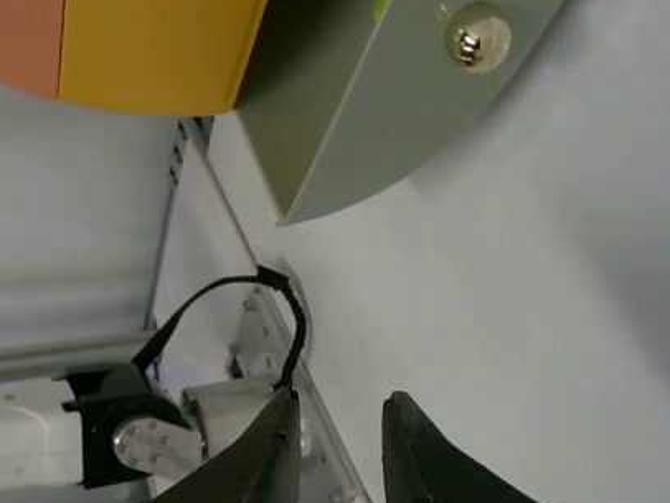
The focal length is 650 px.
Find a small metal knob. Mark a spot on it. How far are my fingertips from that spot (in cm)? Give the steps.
Where the fingertips would meet: pixel (341, 402), depth ≈ 14.9 cm
Small metal knob: pixel (479, 28), depth ≈ 22.0 cm
Ahead = object depth - fingertip depth = 22.0 - 14.9 = 7.1 cm
Right of the fingertips ≈ 4.5 cm
Down from the fingertips ≈ -11.7 cm
Straight-line distance = √(ahead² + right² + down²) = √(7.1² + 4.5² + (-11.7)²) = 14.4 cm
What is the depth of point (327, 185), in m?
0.27
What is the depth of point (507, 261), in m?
0.31
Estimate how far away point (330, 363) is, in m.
0.47
